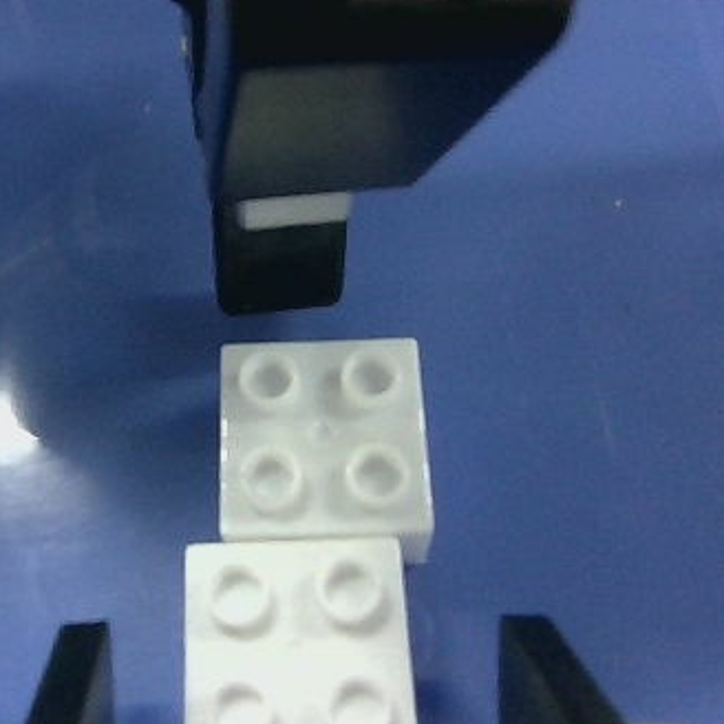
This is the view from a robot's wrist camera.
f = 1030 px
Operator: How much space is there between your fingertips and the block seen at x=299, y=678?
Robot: Approx. 0.6in.
